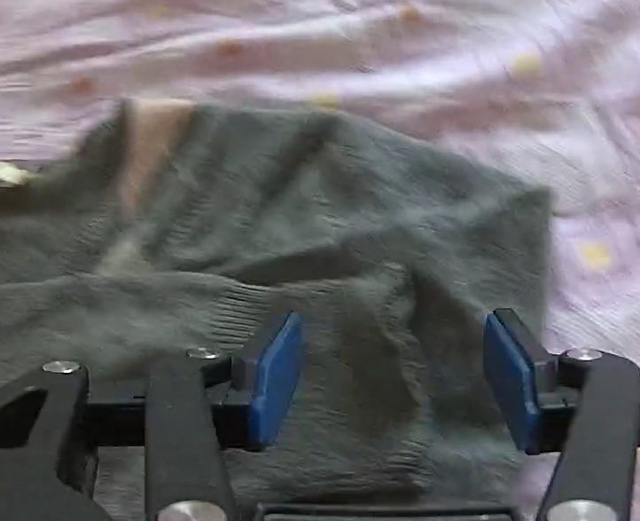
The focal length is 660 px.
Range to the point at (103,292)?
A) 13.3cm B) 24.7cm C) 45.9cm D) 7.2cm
B
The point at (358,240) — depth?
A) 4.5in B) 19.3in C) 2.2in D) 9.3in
D
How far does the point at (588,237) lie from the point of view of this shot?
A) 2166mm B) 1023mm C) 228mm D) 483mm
C
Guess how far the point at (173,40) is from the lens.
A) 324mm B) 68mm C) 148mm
A
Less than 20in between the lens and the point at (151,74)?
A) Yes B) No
A
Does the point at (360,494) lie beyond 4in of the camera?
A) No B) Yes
B
